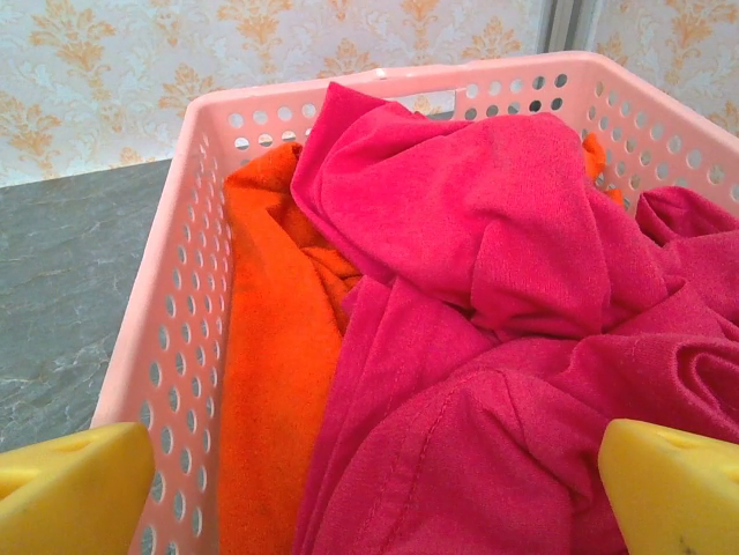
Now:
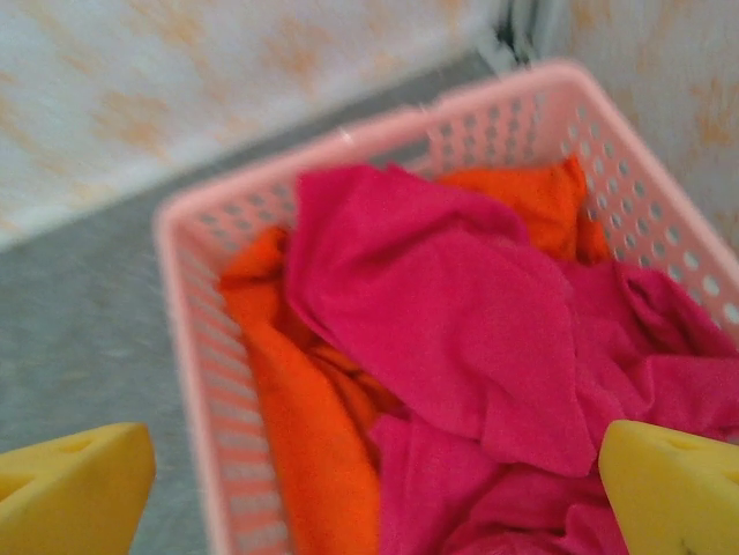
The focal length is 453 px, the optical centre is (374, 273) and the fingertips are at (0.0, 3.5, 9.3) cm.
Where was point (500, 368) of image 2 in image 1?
[502, 195]
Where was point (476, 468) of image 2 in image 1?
[462, 340]
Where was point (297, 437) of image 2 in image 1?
[261, 318]
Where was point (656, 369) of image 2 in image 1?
[682, 249]
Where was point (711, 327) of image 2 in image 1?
out of view
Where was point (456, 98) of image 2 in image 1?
[483, 62]
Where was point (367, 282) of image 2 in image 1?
[374, 165]
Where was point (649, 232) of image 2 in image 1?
[669, 172]
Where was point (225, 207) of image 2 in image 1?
[254, 112]
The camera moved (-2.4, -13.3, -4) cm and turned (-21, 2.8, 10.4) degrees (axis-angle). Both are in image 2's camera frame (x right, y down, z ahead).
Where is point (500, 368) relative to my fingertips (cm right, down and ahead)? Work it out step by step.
In image 1: (502, 195)
Lens distortion: small
Corrected for the turn = (502, 195) rotated by (21, -2.8, -10.4) degrees = (461, -18)
Disparity in y = -18 - 368 = -386 px
Pixels from centre = -18 - 273 = -291 px
Depth = (focal length * move down - pixels from centre * move ahead) / disparity = (453 * (-13.3) - (-291) * (-4)) / (-386) = (-6024.9 - 1164) / (-386) = -7188.9 / (-386) = 18.6 cm
Right of the camera = (x - centre x) * depth / focal length = (500 - 374) * 18.6 / 453 = 5.2 cm
Down from the camera = (y - centre y) * depth / focal length = (368 - 273) * 18.6 / 453 = 3.9 cm
From the fingertips = (right, down, depth) - fingertips = (5.2, 3.9, 18.6) - (0.0, 3.5, 9.3) = (5.2, 0.4, 9.3) cm
Between the fingers? no
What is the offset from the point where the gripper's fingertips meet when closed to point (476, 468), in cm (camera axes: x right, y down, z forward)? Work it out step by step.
In image 1: (462, 340)
Lens distortion: small
Corrected for the turn = (462, 340) rotated by (21, -2.8, -10.4) degrees = (436, 157)
Disparity in y = 157 - 468 = -311 px
Pixels from centre = 157 - 273 = -116 px
Depth = (focal length * move down - pixels from centre * move ahead) / disparity = (453 * (-13.3) - (-116) * (-4)) / (-311) = (-6024.9 - 464) / (-311) = -6488.9 / (-311) = 20.9 cm
Right of the camera = (x - centre x) * depth / focal length = (476 - 374) * 20.9 / 453 = 4.7 cm
Down from the camera = (y - centre y) * depth / focal length = (468 - 273) * 20.9 / 453 = 9.0 cm
From the fingertips = (right, down, depth) - fingertips = (4.7, 9.0, 20.9) - (0.0, 3.5, 9.3) = (4.7, 5.5, 11.6) cm
Between the fingers? no
